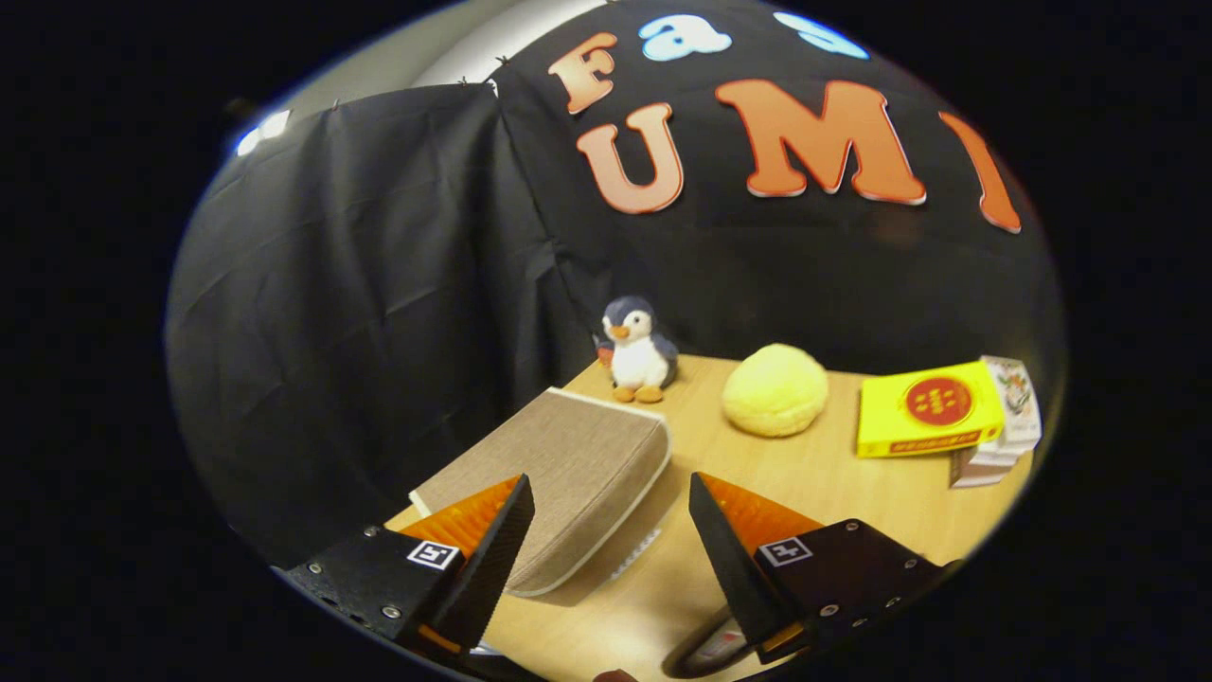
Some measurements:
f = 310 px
the little plush penguin at (637, 350) how wide

About 0.128 metres

what is distance between the little plush penguin at (637, 350) and the wooden table at (853, 493)

About 0.508 metres

